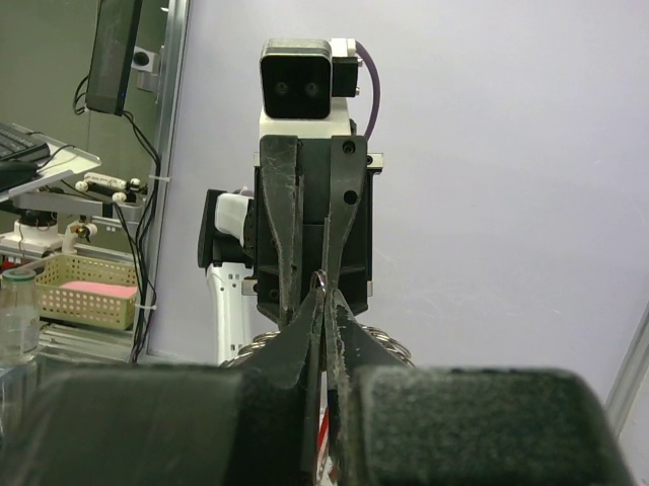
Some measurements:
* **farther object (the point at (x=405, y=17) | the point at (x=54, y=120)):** The point at (x=54, y=120).
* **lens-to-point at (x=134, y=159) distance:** 224.9 centimeters.
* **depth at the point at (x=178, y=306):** 80.8 centimeters.
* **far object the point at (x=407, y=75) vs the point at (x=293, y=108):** The point at (x=407, y=75).
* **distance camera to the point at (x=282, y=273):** 17.7 centimeters.
